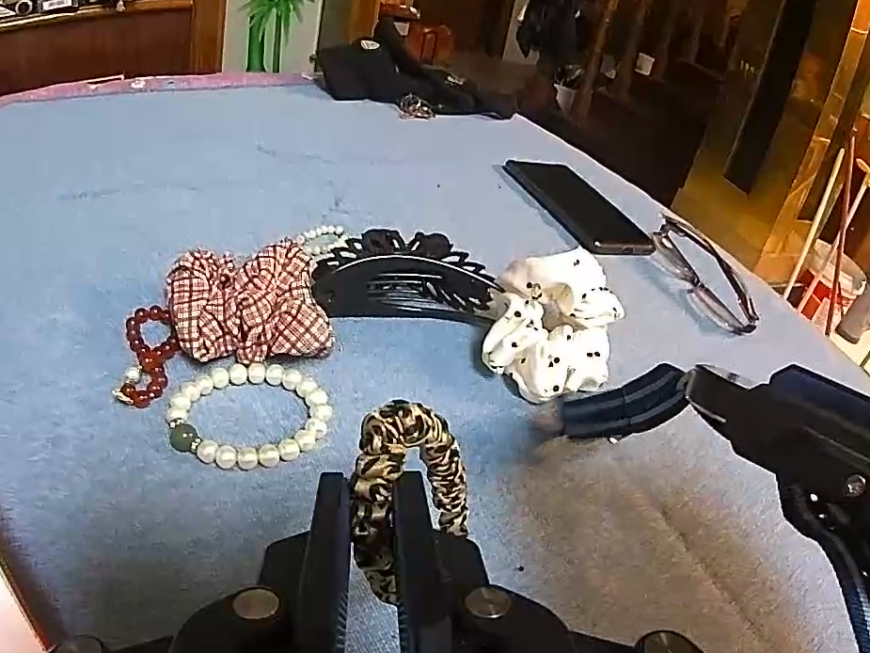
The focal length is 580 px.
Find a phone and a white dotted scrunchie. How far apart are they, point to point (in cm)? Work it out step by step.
Phone: at (579, 205), depth ~ 48.8 cm
White dotted scrunchie: at (554, 323), depth ~ 30.1 cm
Offset across the image ~ 14.3 cm
Depth offset = 48.8 - 30.1 = 18.7 cm
Straight-line distance = sqrt(offset across the image**2 + depth offset**2) = sqrt(14.3**2 + 18.7**2) = 23.5 cm
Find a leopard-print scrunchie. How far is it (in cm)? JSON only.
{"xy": [424, 445], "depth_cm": 12.7}
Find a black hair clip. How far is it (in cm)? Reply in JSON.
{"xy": [403, 284], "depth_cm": 32.6}
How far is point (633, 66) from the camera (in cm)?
280.8
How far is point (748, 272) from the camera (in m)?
0.47
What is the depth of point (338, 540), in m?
0.10
